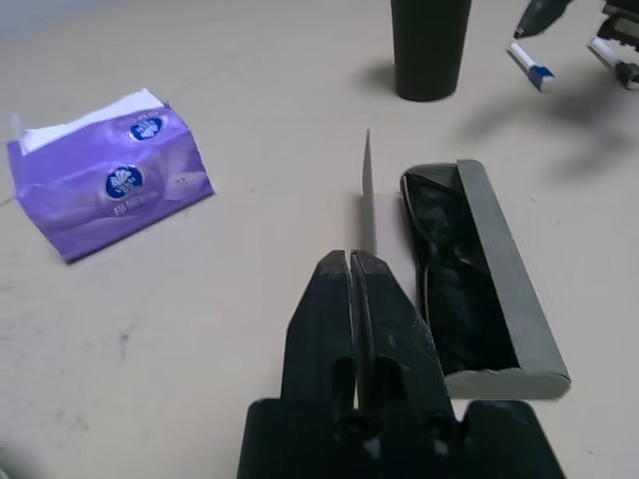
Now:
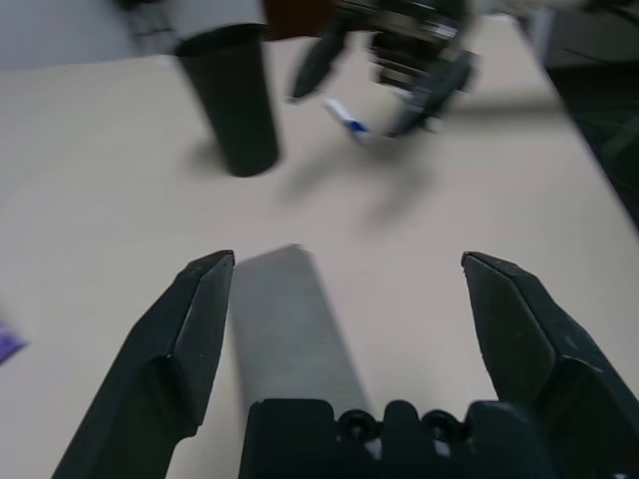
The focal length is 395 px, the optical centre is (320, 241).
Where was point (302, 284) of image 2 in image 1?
[481, 188]
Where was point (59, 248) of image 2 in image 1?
[242, 130]
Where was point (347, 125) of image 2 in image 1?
[536, 70]
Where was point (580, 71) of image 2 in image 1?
out of view
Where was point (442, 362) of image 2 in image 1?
[615, 290]
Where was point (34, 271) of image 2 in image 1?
[222, 144]
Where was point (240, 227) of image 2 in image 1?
[409, 140]
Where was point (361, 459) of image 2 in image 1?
on the gripper
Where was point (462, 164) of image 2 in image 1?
out of view
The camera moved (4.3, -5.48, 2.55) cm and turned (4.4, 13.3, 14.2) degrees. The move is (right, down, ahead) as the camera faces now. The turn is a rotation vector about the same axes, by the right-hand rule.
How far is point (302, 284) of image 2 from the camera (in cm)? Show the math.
Same point in image 1: (481, 188)
Lens distortion: small
Corrected for the turn = (481, 188) rotated by (-4.4, -13.3, -14.2) degrees = (369, 196)
Disparity in y = 196 − 284 = -88 px
Pixels from centre = 196 − 241 = -45 px
Depth = (focal length × move down − pixels from centre × move ahead) / disparity = (395 × (-5.48) − (-45) × 2.55) / (-88) = (-2164.6 − (-114.75)) / (-88) = -2049.85 / (-88) = 23.3 cm
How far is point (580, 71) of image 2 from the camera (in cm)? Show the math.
Same point in image 1: out of view, so can't triangulate
Depth by eye ≈ 210.7 cm
